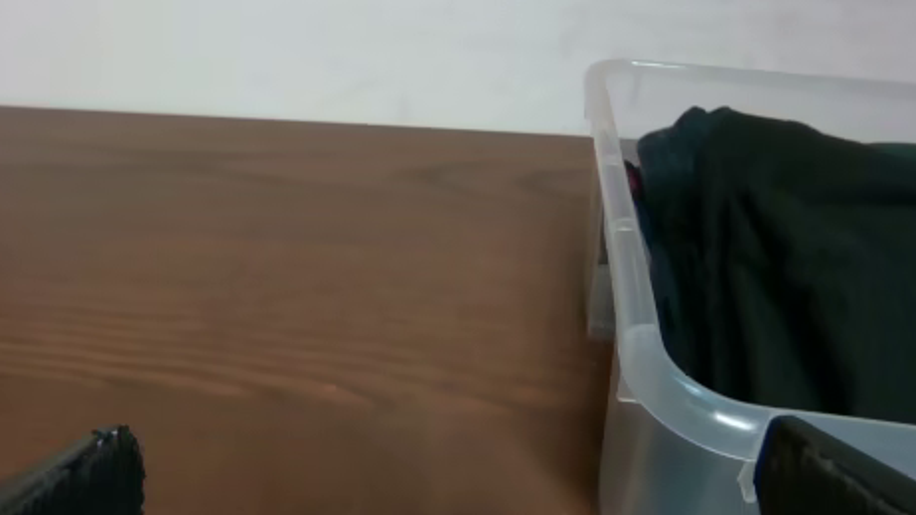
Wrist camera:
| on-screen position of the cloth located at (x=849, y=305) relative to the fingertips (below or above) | above |
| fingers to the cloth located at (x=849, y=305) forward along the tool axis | 7.6 cm |
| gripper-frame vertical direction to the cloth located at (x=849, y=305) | down |
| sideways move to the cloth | right: 11.3 cm |
